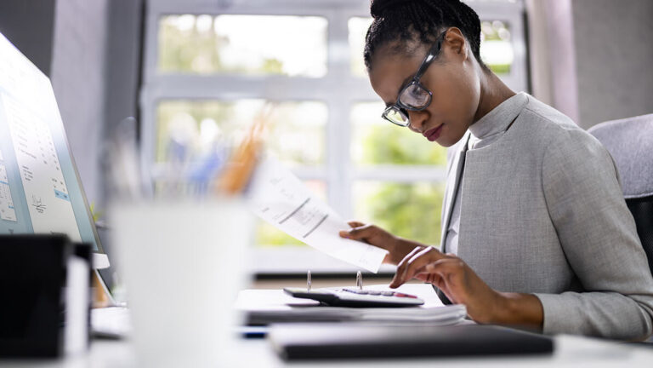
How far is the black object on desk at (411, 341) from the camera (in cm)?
34.1
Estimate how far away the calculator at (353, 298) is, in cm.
59.1
